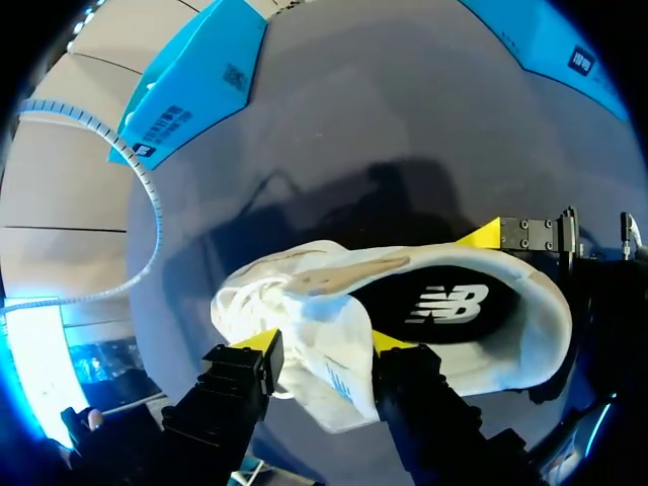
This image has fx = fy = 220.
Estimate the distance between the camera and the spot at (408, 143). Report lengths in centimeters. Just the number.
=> 17.4
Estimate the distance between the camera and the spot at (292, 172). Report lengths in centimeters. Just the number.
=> 22.3
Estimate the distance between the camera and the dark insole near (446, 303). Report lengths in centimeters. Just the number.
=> 12.3
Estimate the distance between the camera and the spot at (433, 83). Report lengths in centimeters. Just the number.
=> 15.7
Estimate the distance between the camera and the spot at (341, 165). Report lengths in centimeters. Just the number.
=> 20.0
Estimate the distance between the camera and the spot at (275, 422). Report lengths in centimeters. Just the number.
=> 23.5
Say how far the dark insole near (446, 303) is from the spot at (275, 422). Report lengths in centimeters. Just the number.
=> 29.3
